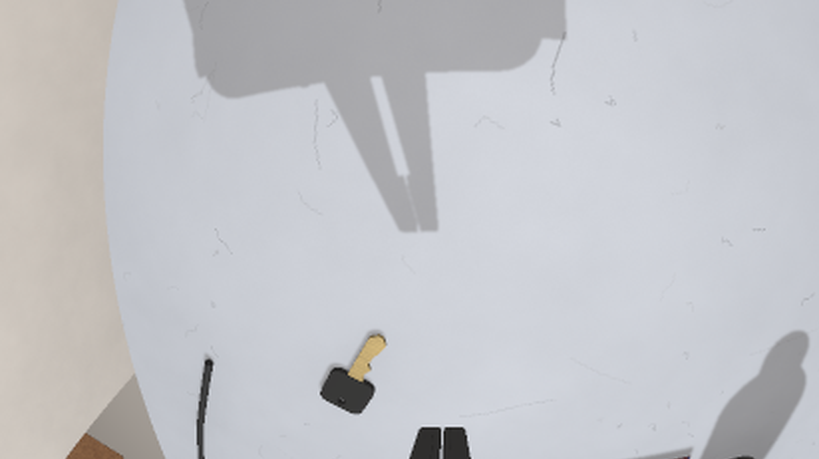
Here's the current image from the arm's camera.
The lateral move that lines the hand up with the key at column 352, row 382 is 43 millimeters to the left.
The side offset from the fingertips to the point at column 557, row 70 works out to 34 millimeters to the right.
Compared with the jaws, the point at column 150, row 324 is off to the left.
According to the wrist camera, the point at column 557, row 70 sits relative to the claw's center line at 97 millimeters up.
